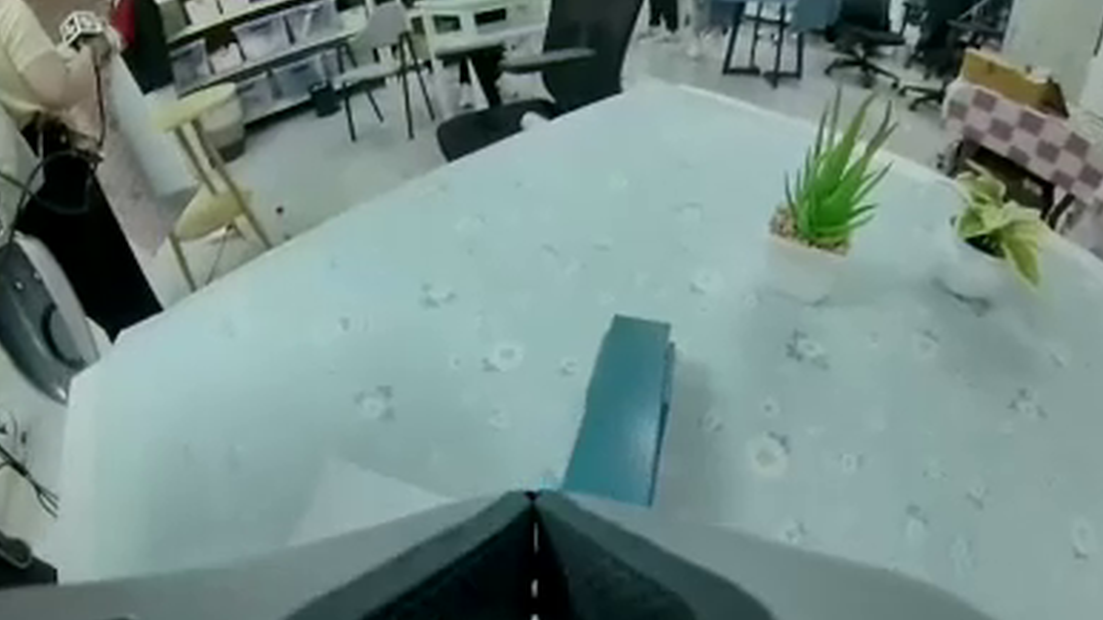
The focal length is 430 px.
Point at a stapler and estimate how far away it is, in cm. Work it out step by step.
Pixel: (618, 407)
Endpoints: (583, 402), (667, 416)
Size in pixels = sqrt((667 - 583)^2 + (416 - 402)^2) = 85 px
Physical size: about 3.4 cm
Distance from the camera = focal length * physical size / size in pixels = 430 * 3.4 / 85 = 17.2 cm
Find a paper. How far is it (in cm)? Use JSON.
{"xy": [344, 498], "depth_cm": 19.2}
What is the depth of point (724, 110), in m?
0.499
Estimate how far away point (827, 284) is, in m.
0.235
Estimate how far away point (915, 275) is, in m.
0.259
